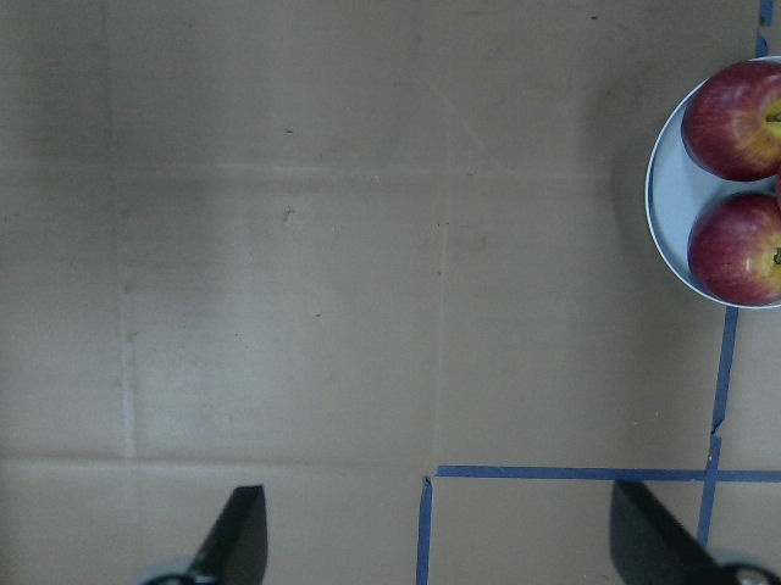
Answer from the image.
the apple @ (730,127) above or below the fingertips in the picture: above
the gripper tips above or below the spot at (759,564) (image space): above
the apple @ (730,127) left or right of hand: right
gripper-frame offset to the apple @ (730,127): 20.4 cm right, then 14.5 cm up, then 21.4 cm forward
